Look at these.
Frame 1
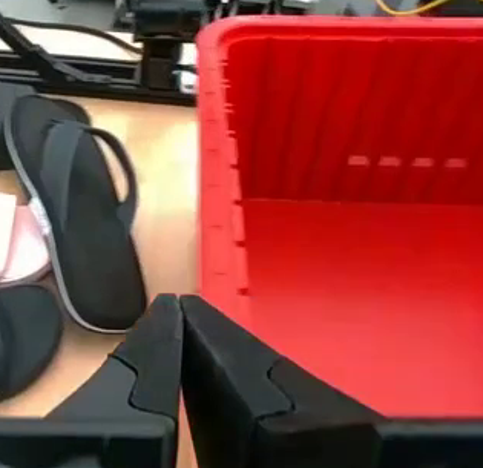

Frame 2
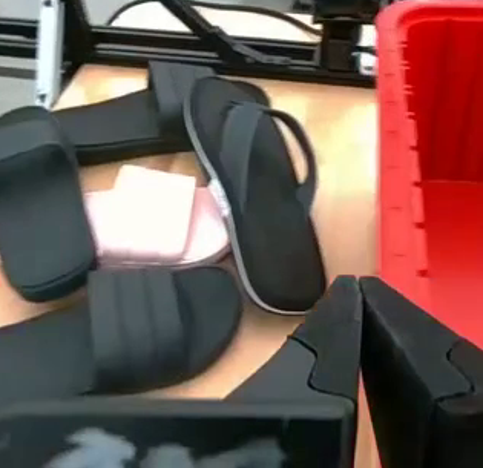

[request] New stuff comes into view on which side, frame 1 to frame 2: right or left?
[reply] left
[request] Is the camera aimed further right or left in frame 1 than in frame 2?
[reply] right
